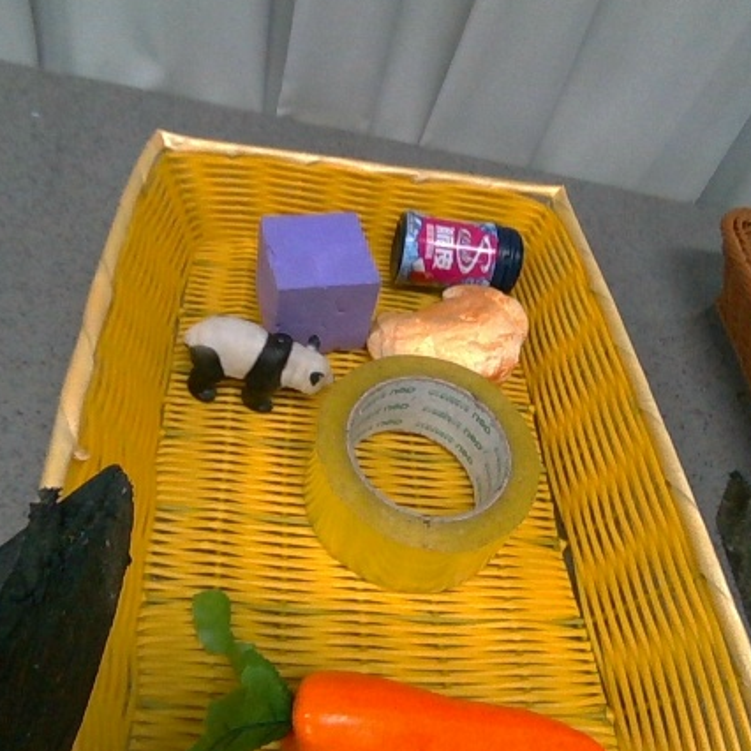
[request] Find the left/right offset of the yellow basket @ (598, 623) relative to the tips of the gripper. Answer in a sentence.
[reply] Relative to the jaws, the side-to-side position of the yellow basket @ (598, 623) is 4.3 inches to the right.
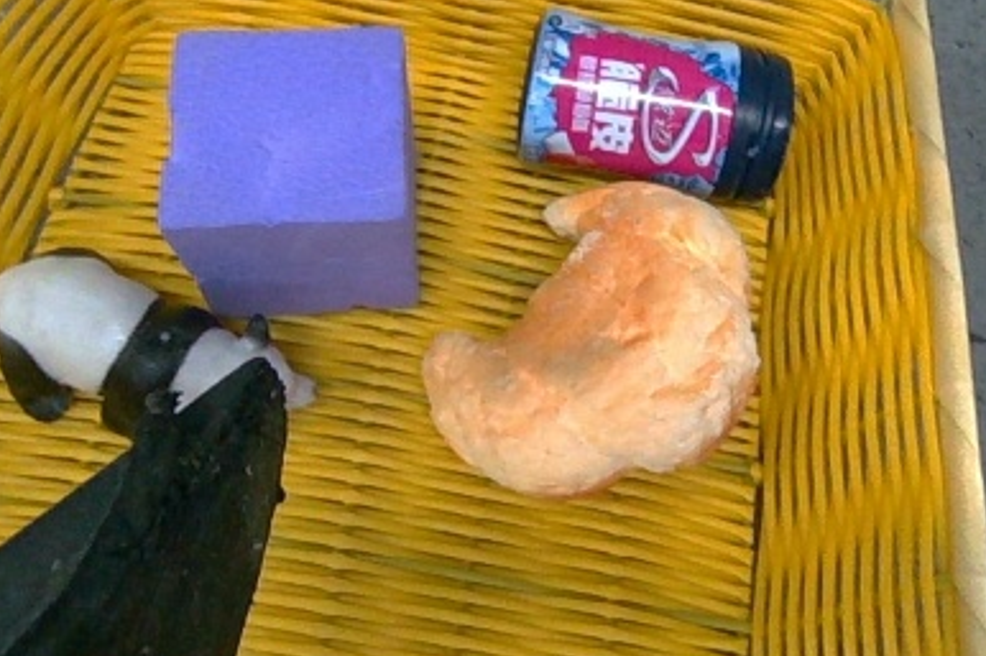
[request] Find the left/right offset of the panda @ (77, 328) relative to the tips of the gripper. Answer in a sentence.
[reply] Relative to the jaws, the side-to-side position of the panda @ (77, 328) is 5.3 inches to the left.
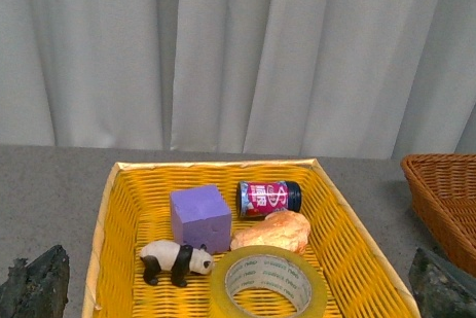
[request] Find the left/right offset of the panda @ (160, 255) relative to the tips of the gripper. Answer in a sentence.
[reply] Relative to the jaws, the side-to-side position of the panda @ (160, 255) is 1.9 inches to the left.
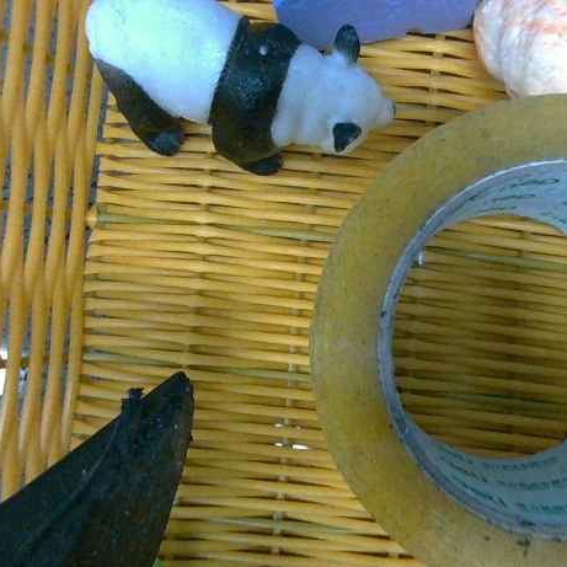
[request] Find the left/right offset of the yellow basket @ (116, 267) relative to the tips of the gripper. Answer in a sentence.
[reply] Relative to the jaws, the side-to-side position of the yellow basket @ (116, 267) is 3.2 inches to the left.
